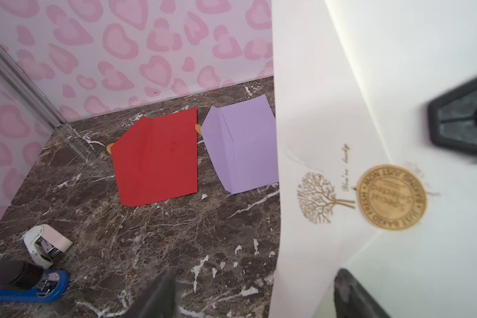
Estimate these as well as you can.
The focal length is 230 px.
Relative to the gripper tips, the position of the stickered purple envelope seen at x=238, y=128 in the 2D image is higher.
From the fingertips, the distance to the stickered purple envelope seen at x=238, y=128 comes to 37.5 centimeters.
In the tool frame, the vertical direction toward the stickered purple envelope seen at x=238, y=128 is down.
